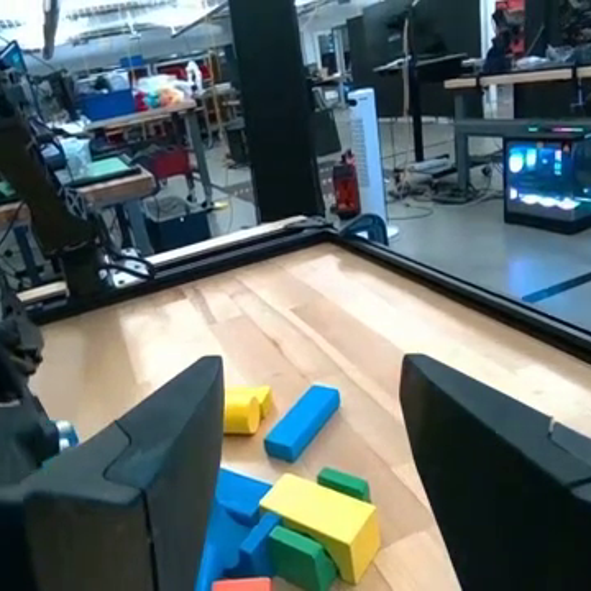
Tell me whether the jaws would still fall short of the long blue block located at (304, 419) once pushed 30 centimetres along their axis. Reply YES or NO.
NO

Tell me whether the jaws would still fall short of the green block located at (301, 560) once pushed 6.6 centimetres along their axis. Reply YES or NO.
YES

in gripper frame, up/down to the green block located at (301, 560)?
16.9 centimetres down

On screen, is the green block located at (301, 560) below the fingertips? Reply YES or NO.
YES

